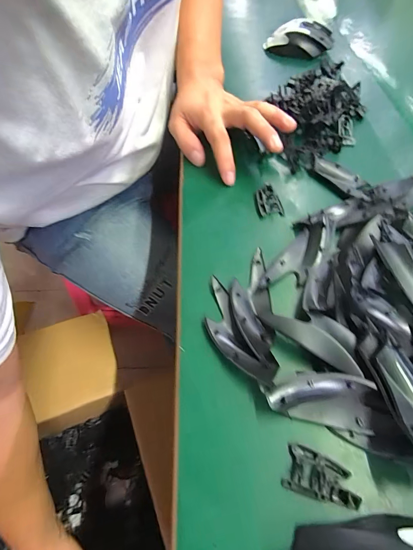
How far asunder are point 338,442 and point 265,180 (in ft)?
0.878

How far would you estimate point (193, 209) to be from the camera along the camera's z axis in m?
0.329

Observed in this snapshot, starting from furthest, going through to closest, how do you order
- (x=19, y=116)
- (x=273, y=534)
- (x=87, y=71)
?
1. (x=87, y=71)
2. (x=19, y=116)
3. (x=273, y=534)

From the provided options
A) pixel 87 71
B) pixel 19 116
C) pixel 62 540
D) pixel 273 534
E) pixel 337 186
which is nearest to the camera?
pixel 273 534

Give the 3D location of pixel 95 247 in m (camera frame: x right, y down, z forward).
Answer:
(-0.171, -0.043, 0.451)

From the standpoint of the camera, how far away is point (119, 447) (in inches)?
23.22

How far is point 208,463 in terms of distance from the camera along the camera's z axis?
0.198 meters

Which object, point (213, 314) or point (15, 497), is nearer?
point (213, 314)

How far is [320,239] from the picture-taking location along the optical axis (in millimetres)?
282

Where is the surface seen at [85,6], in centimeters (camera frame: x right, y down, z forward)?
(-8.5, -18.8, 20.5)

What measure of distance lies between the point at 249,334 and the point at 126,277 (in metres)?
0.273

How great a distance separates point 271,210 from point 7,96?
237 millimetres

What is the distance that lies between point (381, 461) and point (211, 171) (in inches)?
12.40

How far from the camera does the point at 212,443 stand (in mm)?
205

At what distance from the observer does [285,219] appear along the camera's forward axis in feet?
1.007

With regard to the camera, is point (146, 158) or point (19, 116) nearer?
point (19, 116)

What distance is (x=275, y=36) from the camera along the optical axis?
0.502 meters

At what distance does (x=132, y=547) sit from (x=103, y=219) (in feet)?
1.851

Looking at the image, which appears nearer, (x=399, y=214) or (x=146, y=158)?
(x=399, y=214)

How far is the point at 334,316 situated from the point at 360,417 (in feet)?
0.236

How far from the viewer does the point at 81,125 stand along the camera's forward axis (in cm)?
25.8

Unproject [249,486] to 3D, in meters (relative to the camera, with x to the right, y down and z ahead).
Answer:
(0.028, 0.137, 0.189)

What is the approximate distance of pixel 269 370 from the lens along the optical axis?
0.675 feet
